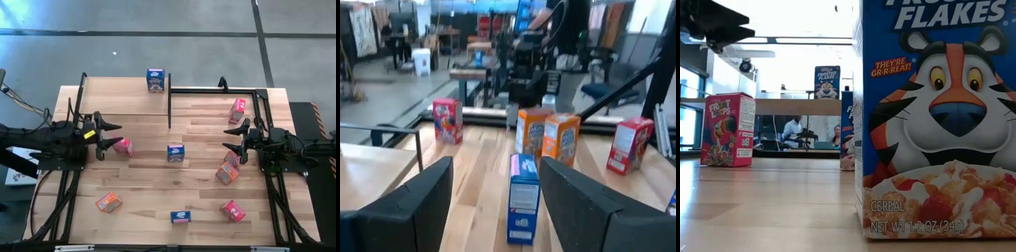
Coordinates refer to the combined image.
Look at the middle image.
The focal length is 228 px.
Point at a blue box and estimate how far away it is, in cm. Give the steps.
Position in the image: (522, 200)
Opposite edges: (509, 198), (539, 200)
Size in the image = √((539 - 509)² + (200 - 198)²) = 30 px
Physical size ≈ 4.1 cm
Distance from the camera = focal length × physical size / size in the image = 228 × 4.1 / 30 = 31.2 cm
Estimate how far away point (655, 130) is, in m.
0.657
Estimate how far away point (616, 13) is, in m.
1.747
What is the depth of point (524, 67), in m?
0.543
